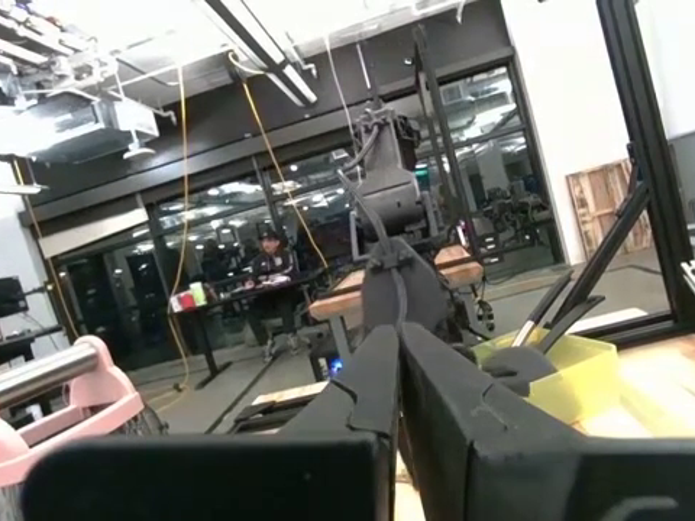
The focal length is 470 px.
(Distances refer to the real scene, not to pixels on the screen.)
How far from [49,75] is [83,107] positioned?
13.95 inches

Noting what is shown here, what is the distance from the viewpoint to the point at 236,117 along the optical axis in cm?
467.3

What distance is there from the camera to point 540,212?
437.5cm

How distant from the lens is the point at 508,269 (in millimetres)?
4583

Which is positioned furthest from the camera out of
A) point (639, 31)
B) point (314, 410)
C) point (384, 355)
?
point (639, 31)

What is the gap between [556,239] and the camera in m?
4.382

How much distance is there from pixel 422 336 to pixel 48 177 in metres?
5.759

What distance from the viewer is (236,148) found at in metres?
4.662

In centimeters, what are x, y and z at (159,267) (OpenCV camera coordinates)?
(-191.6, 6.8, 483.8)

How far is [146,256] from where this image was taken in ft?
15.896

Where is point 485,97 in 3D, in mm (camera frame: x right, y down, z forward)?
(1324, -1555, 4450)

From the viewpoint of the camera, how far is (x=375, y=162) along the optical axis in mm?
529

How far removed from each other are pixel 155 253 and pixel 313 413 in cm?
516.6

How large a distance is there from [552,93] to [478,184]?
1015 millimetres

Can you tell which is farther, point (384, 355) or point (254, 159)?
point (254, 159)

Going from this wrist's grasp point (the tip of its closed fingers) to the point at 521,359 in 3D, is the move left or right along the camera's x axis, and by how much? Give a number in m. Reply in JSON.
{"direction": "right", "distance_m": 0.204}

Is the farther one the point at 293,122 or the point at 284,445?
the point at 293,122

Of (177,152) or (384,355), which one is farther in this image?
(177,152)

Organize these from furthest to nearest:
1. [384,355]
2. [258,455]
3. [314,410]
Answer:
1. [384,355]
2. [314,410]
3. [258,455]

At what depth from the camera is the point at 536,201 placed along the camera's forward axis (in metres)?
4.380

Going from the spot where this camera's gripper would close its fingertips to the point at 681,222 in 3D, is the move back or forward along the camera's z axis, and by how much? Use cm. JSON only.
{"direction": "forward", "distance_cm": 55.1}

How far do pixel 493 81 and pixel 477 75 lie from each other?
0.161 meters

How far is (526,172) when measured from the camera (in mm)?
4427

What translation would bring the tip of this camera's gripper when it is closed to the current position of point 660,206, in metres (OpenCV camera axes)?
(0.441, -0.099, 0.554)

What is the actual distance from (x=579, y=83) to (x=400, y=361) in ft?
15.536

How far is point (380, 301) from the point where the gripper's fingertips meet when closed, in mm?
250

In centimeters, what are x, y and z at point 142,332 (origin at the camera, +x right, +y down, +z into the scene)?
(-211.9, 74.4, 488.9)
